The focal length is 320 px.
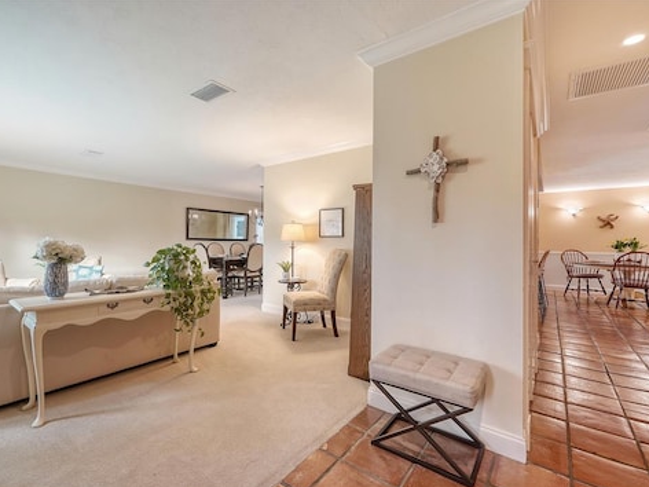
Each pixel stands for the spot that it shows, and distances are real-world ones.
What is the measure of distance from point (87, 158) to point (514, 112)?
5423mm

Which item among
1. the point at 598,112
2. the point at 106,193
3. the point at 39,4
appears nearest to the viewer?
the point at 39,4

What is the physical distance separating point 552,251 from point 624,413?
22.1 ft

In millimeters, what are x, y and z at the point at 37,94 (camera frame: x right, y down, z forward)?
(-2465, -1277, 2490)

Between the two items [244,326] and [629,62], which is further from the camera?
[244,326]

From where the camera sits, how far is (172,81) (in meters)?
2.42

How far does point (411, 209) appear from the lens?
2102 millimetres

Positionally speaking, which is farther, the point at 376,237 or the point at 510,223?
the point at 376,237

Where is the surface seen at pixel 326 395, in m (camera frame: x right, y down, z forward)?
(0.00, 1.12, 2.37)

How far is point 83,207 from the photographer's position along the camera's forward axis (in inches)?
215

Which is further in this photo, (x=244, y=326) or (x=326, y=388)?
(x=244, y=326)

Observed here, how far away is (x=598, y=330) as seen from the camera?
4.39m

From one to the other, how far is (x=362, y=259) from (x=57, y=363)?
8.09ft

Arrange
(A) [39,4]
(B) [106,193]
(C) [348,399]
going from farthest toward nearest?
(B) [106,193] → (C) [348,399] → (A) [39,4]

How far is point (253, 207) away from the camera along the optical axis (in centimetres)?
932

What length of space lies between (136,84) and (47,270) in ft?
5.17

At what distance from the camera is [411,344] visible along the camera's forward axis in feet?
6.84

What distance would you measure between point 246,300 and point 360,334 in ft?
12.3

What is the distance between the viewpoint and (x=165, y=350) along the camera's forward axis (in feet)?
9.30

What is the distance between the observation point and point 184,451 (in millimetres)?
1658

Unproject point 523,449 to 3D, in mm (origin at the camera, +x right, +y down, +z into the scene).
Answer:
(1004, 1061, 1762)

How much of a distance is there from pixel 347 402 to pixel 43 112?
381 cm

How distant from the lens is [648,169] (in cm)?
604
